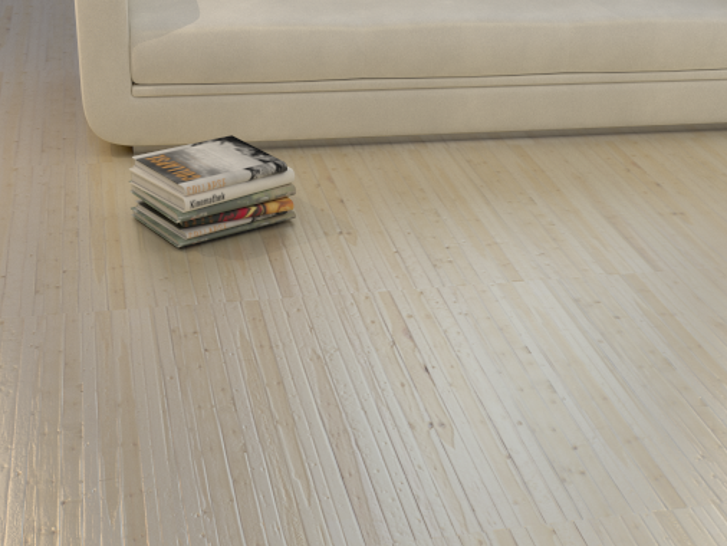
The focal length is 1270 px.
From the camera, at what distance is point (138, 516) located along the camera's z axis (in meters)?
2.10

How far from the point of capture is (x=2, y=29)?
4756mm

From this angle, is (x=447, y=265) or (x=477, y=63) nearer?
(x=447, y=265)

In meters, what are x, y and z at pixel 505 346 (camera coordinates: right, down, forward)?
(0.30, 0.15, 2.65)

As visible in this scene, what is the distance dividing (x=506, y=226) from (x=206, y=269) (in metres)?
0.78

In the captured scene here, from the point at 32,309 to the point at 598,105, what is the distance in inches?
73.2

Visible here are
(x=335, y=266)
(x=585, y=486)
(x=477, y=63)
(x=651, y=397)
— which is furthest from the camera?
(x=477, y=63)

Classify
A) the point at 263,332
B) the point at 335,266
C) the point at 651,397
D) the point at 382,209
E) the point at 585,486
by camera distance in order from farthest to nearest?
the point at 382,209, the point at 335,266, the point at 263,332, the point at 651,397, the point at 585,486

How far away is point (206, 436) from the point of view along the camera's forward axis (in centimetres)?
232

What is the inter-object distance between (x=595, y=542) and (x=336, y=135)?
1889mm

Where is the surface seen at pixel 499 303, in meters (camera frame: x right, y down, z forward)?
(0.30, 0.07, 2.83)

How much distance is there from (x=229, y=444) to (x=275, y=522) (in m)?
0.25

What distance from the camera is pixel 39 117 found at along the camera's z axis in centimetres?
389

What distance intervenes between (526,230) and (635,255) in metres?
0.29

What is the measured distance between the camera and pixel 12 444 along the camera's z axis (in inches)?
90.0

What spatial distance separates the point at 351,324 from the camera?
8.95 feet

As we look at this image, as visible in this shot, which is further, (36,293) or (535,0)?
(535,0)

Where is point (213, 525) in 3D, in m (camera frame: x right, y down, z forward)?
(-0.24, 0.41, 2.08)

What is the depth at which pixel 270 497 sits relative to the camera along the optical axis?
7.07 feet

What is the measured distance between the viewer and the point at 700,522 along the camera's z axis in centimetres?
211

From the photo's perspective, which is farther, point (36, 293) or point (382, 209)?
point (382, 209)

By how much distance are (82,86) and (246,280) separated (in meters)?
0.92

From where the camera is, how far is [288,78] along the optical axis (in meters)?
3.58
